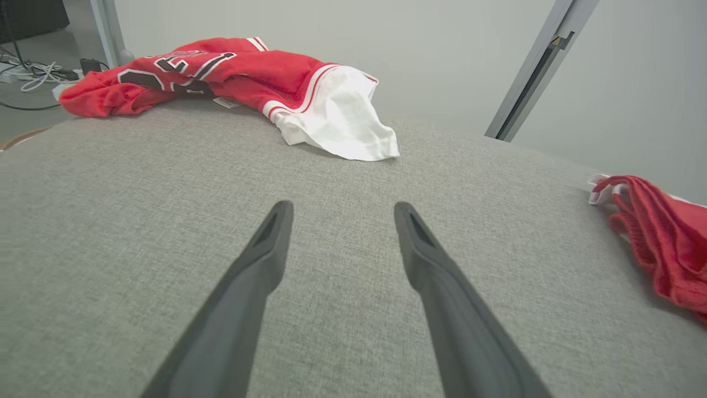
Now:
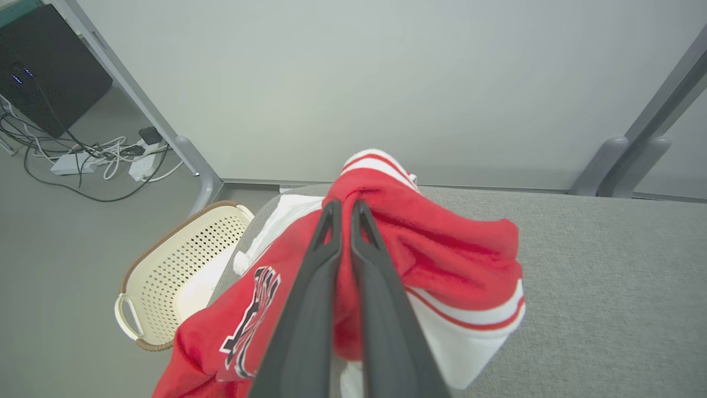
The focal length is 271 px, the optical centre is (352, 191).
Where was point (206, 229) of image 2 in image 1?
hidden
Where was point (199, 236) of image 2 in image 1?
hidden
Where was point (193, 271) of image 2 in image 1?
hidden
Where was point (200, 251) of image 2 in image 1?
hidden
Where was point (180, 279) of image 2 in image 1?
hidden
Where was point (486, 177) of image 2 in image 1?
hidden
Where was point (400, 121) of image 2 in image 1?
hidden
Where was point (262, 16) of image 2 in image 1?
out of view
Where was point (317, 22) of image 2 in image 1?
out of view
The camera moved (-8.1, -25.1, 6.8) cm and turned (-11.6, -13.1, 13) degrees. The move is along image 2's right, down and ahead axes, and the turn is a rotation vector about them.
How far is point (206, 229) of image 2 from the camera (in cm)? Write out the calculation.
Same point in image 1: hidden, so can't triangulate
Depth ≈ 59.1 cm
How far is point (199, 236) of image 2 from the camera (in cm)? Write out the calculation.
Same point in image 1: hidden, so can't triangulate
Depth ≈ 59.0 cm
